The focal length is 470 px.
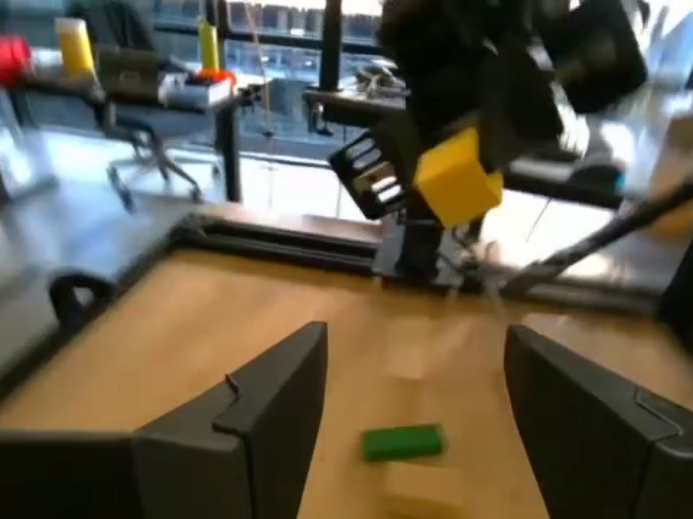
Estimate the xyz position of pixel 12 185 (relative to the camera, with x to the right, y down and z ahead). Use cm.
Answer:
(-213.5, -47.5, 310.4)

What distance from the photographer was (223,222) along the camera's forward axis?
0.77 metres

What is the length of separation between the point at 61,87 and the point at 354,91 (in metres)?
1.50

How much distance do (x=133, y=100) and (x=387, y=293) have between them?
5.628ft

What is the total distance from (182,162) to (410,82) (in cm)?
333.4

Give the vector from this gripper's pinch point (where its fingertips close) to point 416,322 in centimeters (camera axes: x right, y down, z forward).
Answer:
(7.5, 6.2, 49.6)

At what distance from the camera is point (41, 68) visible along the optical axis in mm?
2147

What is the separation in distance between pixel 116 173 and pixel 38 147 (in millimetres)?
1058

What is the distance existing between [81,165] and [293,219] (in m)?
3.29

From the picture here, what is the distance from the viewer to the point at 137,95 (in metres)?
1.91

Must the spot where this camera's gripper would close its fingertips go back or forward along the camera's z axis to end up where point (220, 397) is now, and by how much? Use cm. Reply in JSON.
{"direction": "back", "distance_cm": 3.9}

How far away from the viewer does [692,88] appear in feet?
9.50

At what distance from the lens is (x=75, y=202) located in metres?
2.94

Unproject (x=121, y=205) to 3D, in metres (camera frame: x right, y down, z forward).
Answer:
(-1.379, -0.333, 2.958)

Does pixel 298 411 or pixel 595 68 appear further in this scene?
pixel 595 68

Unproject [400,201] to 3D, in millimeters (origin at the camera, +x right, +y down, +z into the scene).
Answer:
(39, -41, 331)

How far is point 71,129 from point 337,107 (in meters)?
3.38

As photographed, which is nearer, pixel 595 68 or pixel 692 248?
pixel 595 68

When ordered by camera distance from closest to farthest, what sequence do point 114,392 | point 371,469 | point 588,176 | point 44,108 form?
point 371,469
point 114,392
point 588,176
point 44,108

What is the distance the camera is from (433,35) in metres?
0.29

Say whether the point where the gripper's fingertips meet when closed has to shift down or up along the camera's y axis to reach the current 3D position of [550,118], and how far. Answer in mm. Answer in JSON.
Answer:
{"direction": "up", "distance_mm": 106}

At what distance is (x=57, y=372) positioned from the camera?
49.4cm

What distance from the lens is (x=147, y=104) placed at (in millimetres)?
1936

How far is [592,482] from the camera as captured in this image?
0.07 meters

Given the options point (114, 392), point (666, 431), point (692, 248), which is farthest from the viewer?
point (692, 248)

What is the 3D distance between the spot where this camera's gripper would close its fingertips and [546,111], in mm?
226
